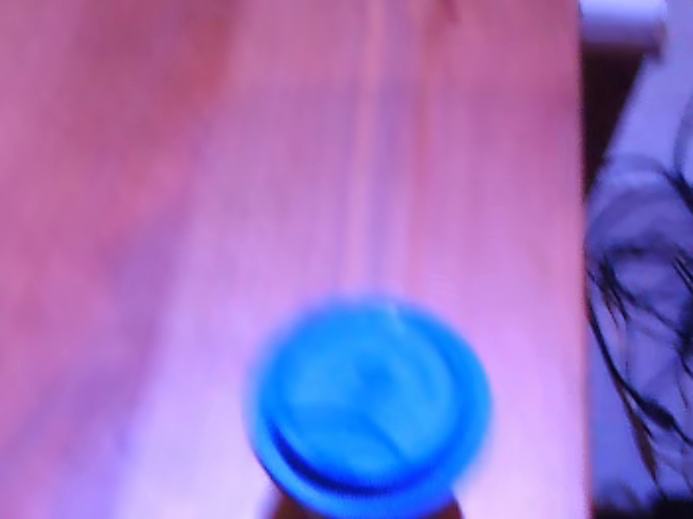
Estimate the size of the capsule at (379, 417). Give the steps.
Physical size ≈ 3.4 cm
Endpoints: (266, 353), (467, 467)
Apparent size = √((467 - 266)² + (467 - 353)²) = 231 px
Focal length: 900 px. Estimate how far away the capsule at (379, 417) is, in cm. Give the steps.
Depth = focal length · physical size / apparent size = 900 · 3.4 / 231 = 13.2 cm
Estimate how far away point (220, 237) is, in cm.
19.5
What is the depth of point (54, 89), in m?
0.216
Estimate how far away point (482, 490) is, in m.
0.167
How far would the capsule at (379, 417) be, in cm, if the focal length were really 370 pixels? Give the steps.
Depth = focal length · physical size / apparent size = 370 · 3.4 / 231 = 5.4 cm
